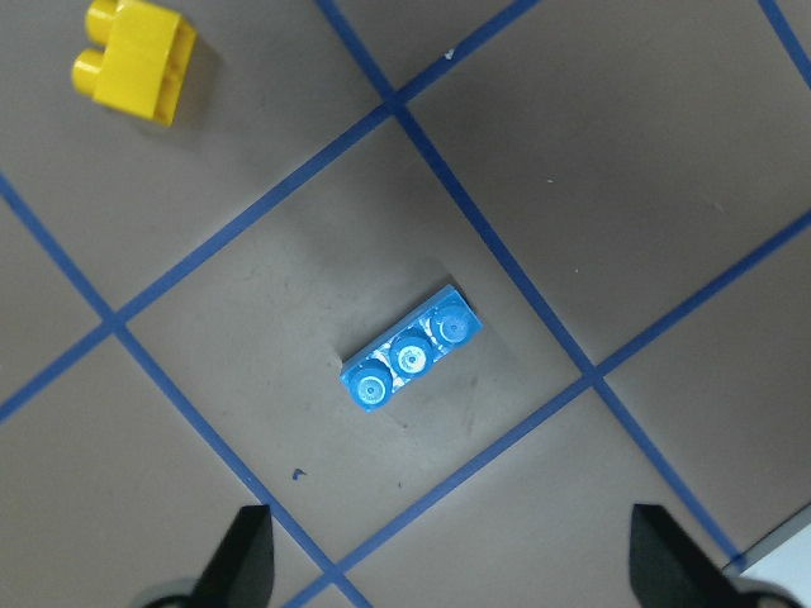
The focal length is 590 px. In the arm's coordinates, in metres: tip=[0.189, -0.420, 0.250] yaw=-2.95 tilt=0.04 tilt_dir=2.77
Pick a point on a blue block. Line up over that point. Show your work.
Blue block: at (444, 323)
Going straight down, the gripper lands at: (416, 349)
Gap right in the image ≈ 0.019 m
Gap up in the image ≈ 0.017 m
Image right, in the arm's axes = (cos(yaw), sin(yaw)) = (cos(-2.95), sin(-2.95)) = (-0.982, -0.190)
Image up, in the arm's axes = (-sin(yaw), cos(yaw)) = (0.190, -0.982)
Move = gap right * image right + gap up * image up = 0.019 * (-0.982, -0.190) + 0.017 * (0.190, -0.982) = (-0.015, -0.020) m
Goal = tip + move = (0.189, -0.420) + (-0.015, -0.020) = (0.174, -0.440) m
Distance to move = sqrt((-0.015)^2 + (-0.020)^2) = 0.025 m
Lined up before the move (within 0.02 m)? 0.025 >= 0.02, so no
